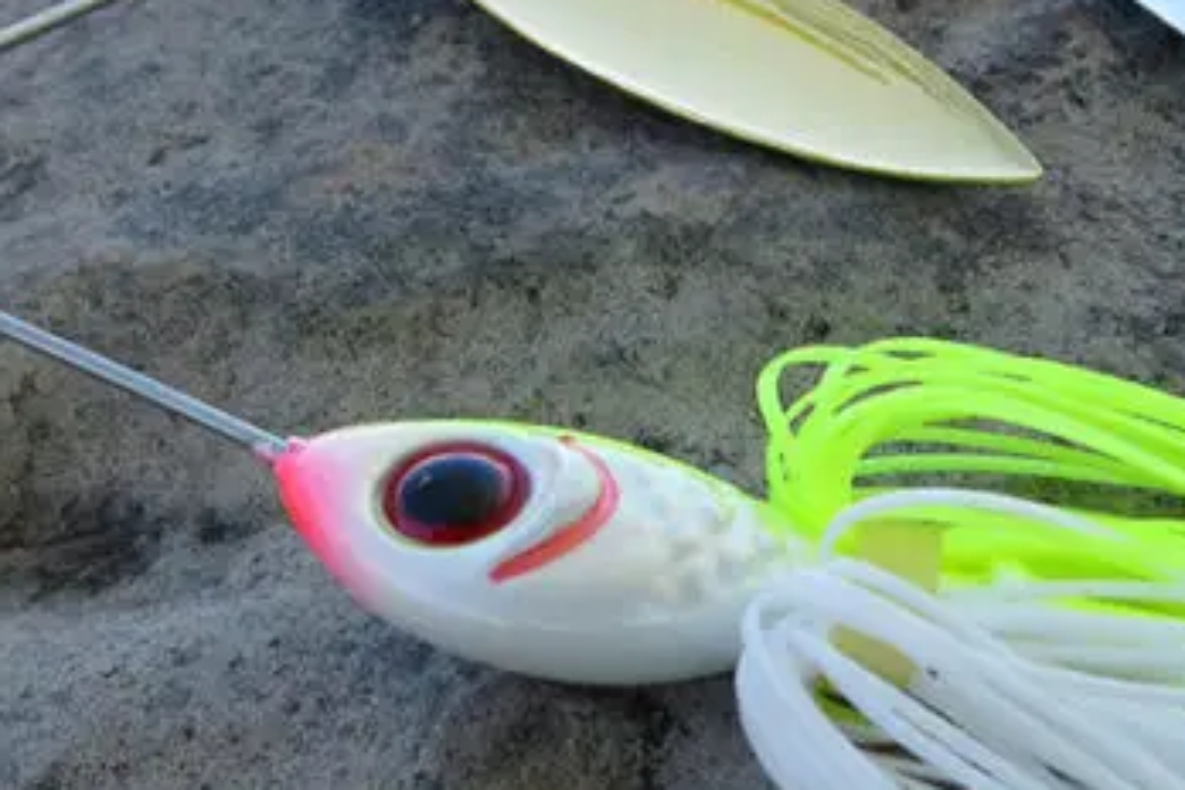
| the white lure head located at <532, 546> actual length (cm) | 2.1 |
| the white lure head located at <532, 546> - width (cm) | 1.1 |
